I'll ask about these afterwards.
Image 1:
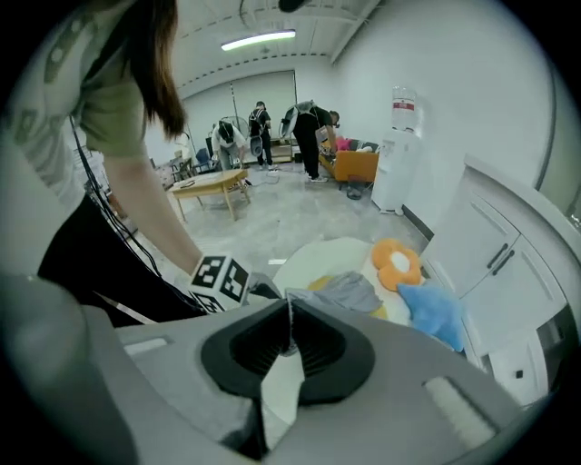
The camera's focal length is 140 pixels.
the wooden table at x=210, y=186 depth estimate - 122 cm
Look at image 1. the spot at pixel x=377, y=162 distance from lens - 148 cm
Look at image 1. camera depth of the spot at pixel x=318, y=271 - 60 cm
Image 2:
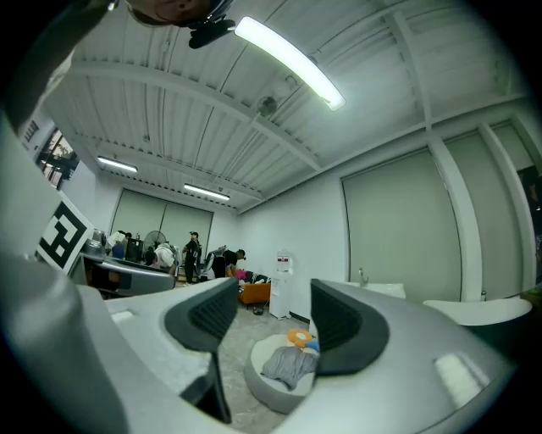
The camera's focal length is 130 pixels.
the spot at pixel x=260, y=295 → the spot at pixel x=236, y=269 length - 162 cm
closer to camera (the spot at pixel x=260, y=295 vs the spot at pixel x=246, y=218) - the spot at pixel x=260, y=295
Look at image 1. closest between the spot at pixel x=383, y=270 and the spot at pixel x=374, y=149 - the spot at pixel x=383, y=270
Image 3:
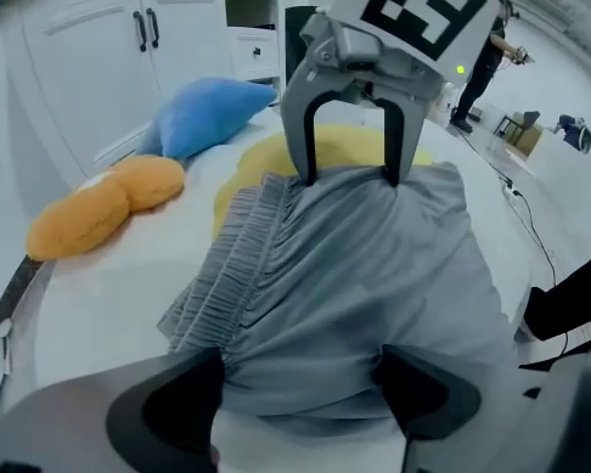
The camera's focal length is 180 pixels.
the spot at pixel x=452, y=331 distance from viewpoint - 8 cm
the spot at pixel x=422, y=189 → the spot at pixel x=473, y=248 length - 7 cm
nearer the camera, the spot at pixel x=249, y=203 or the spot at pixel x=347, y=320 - the spot at pixel x=347, y=320
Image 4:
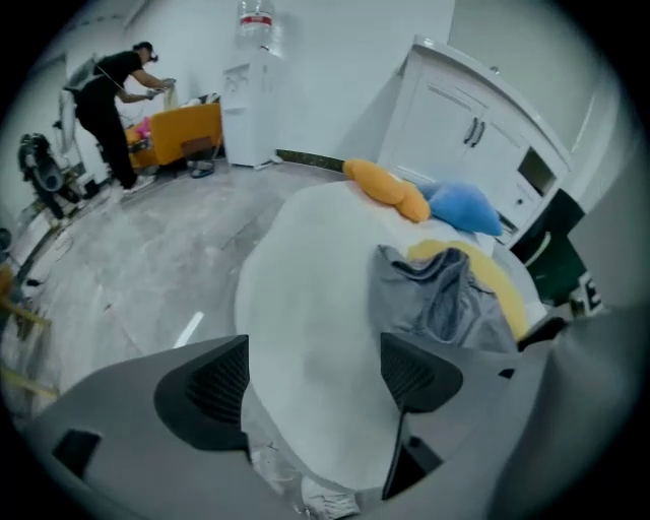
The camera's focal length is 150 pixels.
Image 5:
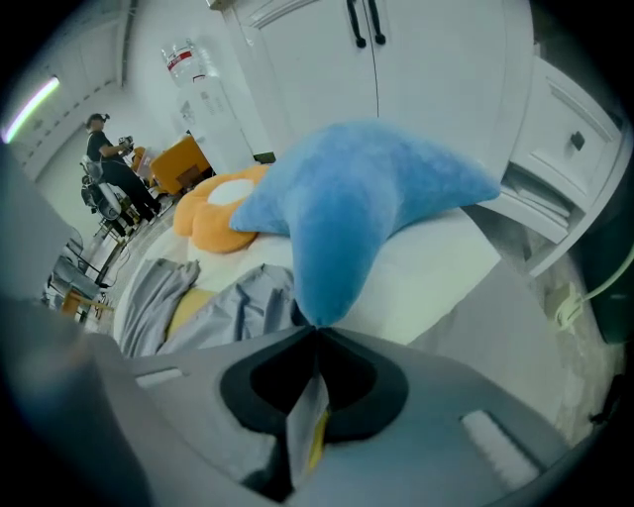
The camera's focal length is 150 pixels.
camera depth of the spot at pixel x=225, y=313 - 16 cm
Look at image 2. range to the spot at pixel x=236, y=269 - 374 cm
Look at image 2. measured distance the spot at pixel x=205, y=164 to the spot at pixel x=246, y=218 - 233 cm
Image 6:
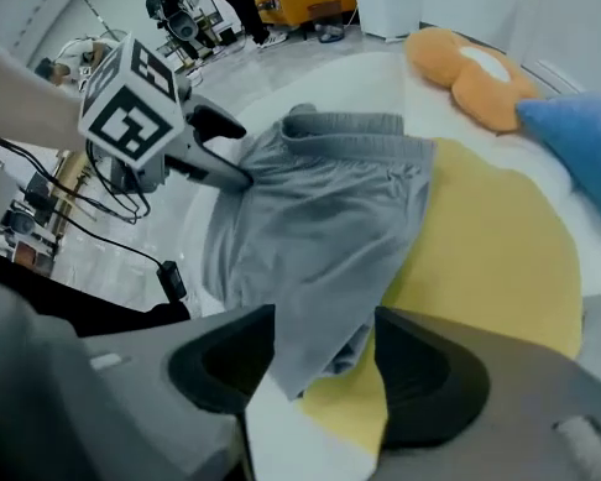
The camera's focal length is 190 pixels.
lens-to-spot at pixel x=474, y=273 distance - 11 cm
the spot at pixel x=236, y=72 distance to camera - 108 cm
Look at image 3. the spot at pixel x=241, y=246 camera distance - 11 cm
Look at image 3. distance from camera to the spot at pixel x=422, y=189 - 16 cm
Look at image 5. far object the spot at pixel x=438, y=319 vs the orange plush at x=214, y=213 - the orange plush at x=214, y=213
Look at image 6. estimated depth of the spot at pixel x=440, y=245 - 13 cm
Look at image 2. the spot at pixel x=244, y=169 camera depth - 249 cm
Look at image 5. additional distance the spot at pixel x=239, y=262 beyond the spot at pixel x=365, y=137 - 15 cm
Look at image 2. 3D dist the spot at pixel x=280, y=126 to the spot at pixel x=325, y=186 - 126 cm
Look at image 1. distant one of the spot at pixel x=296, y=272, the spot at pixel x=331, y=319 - the spot at pixel x=296, y=272
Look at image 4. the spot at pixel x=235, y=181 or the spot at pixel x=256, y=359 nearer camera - the spot at pixel x=256, y=359
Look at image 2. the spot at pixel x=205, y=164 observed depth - 234 cm
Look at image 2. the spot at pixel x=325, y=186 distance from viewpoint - 218 cm
